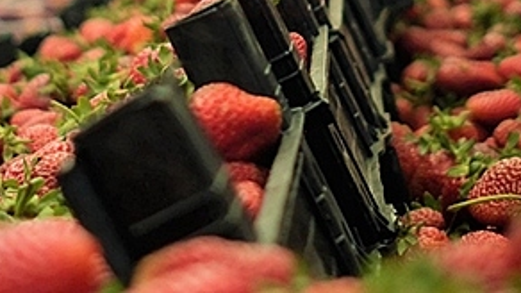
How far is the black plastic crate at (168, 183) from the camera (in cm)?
96.7
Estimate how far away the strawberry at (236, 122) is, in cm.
103.8
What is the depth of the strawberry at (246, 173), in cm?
103.3
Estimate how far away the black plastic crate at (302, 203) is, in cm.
102.8
